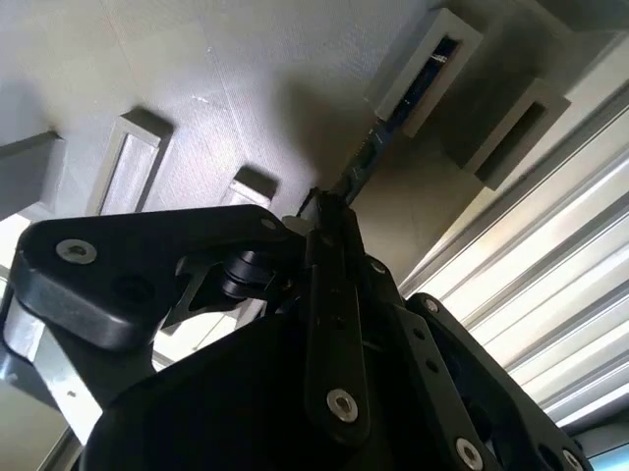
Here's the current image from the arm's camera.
What depth would a depth sensor at the camera report for point <44, 330>? Reply in plain English.
=> Relative to the camera, point <44, 330> sits at a depth of 6.6 cm.
What depth would a depth sensor at the camera report for point <143, 425>? Reply in plain English.
=> Relative to the camera, point <143, 425> sits at a depth of 5.4 cm.
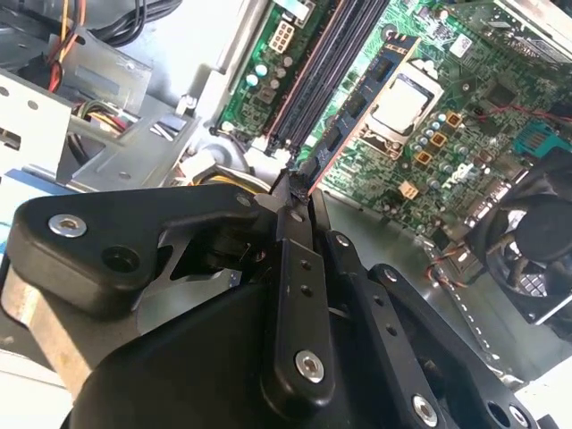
What depth would a depth sensor at the camera report for point <404, 231>? Reply in plain English.
=> Relative to the camera, point <404, 231> sits at a depth of 35.0 cm.
What depth would a depth sensor at the camera report for point <544, 328>? Reply in plain English.
=> Relative to the camera, point <544, 328> sits at a depth of 22.6 cm.
